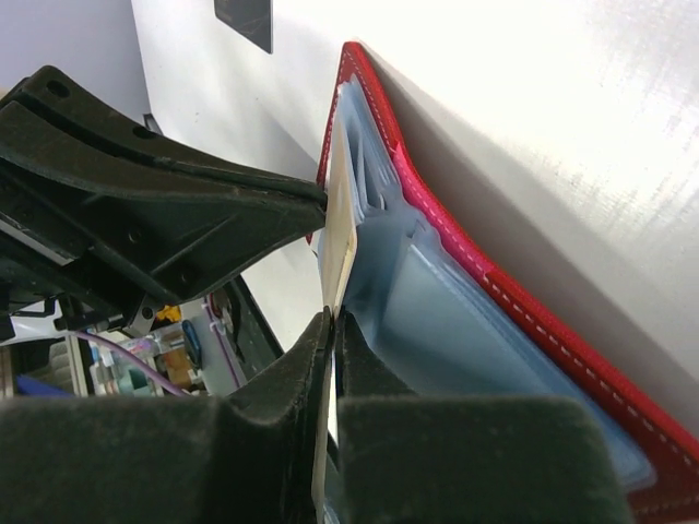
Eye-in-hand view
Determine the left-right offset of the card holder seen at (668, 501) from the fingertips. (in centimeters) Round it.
Right 7 centimeters
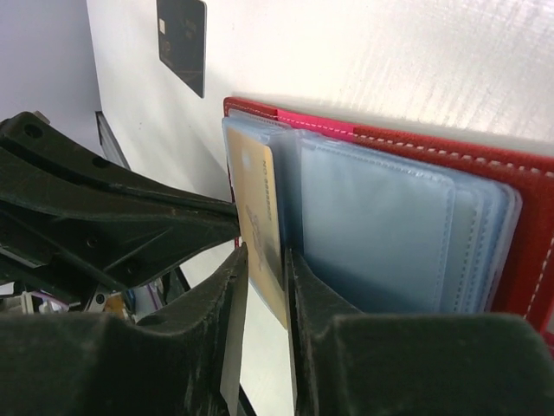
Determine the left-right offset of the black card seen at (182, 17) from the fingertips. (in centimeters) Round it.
Left 5 centimeters
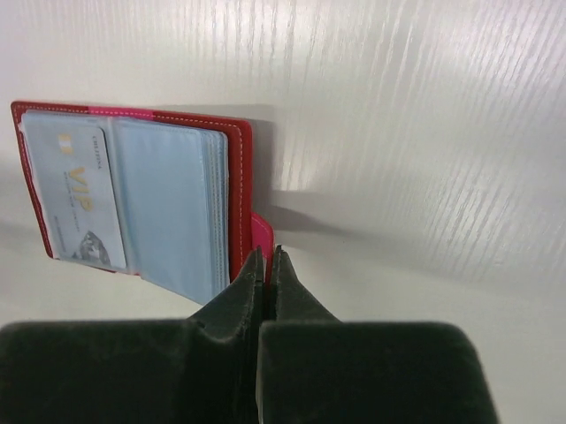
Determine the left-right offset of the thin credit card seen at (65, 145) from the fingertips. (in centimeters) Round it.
Left 11 centimeters
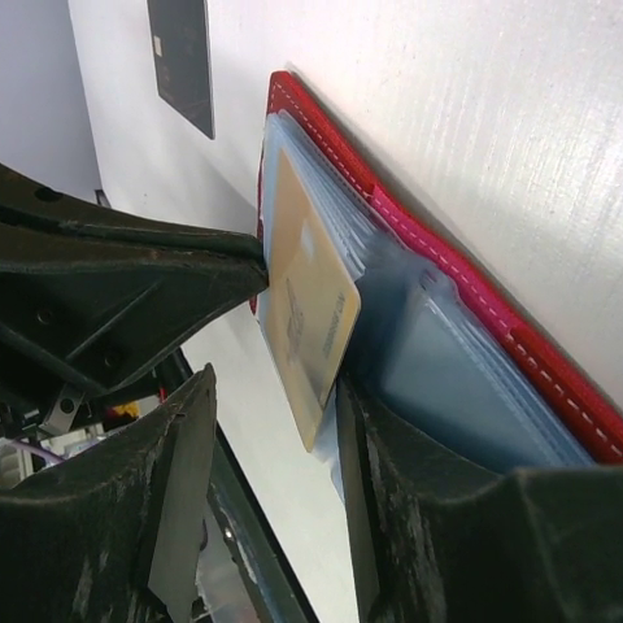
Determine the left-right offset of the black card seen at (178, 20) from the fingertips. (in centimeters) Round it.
Left 4 centimeters
